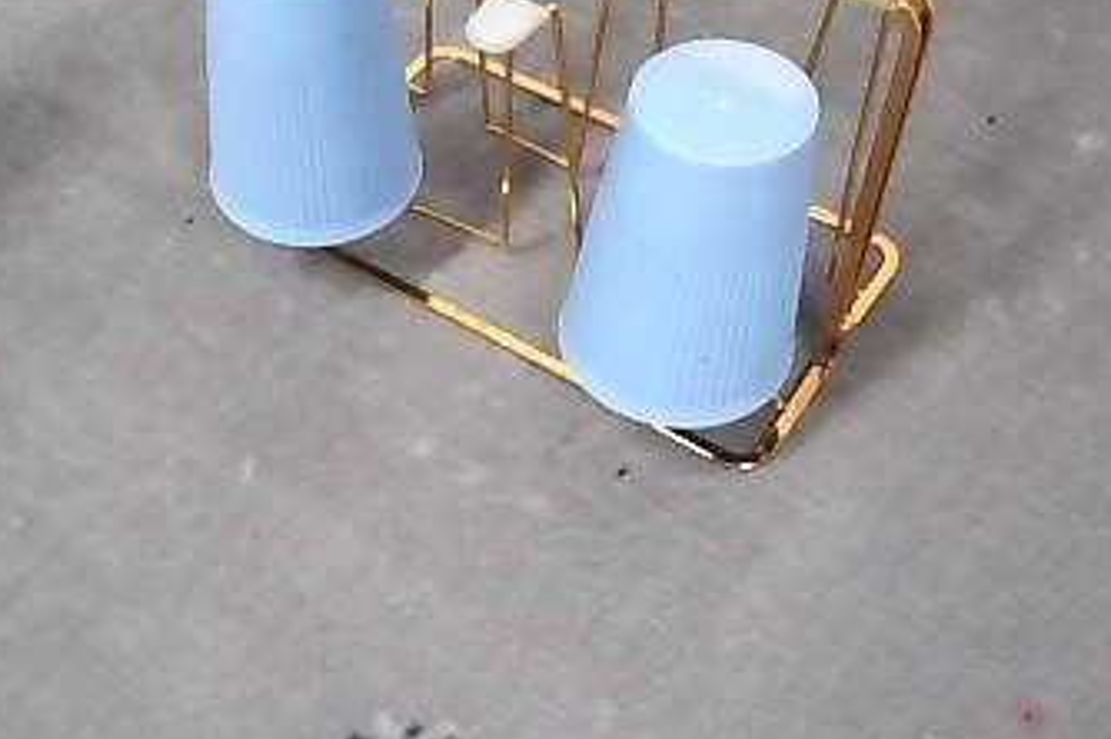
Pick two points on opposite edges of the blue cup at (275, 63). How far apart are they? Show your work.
Actual size ≈ 6.4 cm
Opposite edges: (207, 66), (400, 59)
Size in pixels = √((400 − 207)² + (66 − 59)²) = 193 px
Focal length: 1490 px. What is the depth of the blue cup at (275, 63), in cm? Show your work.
Distance = focal length × actual size / size in pixels = 1490 × 6.4 / 193 = 49.4 cm
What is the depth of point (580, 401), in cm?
56.4
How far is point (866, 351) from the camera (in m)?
0.570
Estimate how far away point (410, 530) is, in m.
0.538
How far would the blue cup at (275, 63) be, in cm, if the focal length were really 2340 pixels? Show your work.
Distance = focal length × actual size / size in pixels = 2340 × 6.4 / 193 = 77.6 cm
